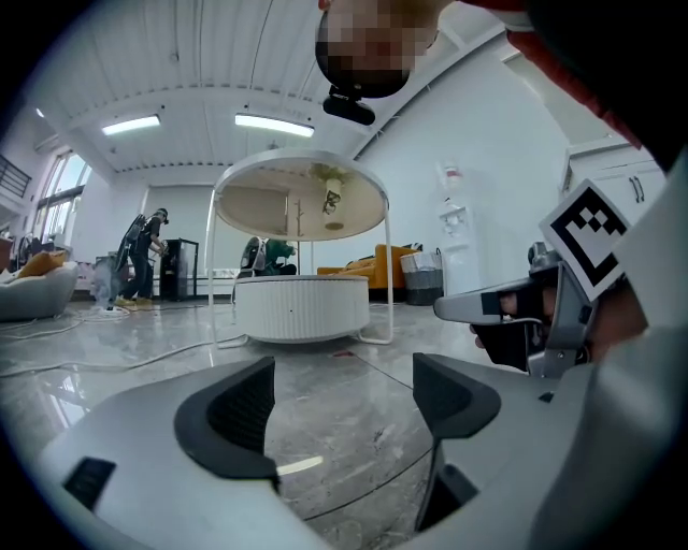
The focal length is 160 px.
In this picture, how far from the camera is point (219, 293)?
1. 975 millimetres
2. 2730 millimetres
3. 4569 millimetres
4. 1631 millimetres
2
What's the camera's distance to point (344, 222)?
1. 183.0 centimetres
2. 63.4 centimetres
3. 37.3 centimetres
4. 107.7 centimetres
2
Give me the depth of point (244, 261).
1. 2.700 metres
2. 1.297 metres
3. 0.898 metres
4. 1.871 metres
4
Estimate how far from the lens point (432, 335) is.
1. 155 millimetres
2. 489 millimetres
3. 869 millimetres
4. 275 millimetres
2
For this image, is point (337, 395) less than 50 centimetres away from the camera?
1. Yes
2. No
1
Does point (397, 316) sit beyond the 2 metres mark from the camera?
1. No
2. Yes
1
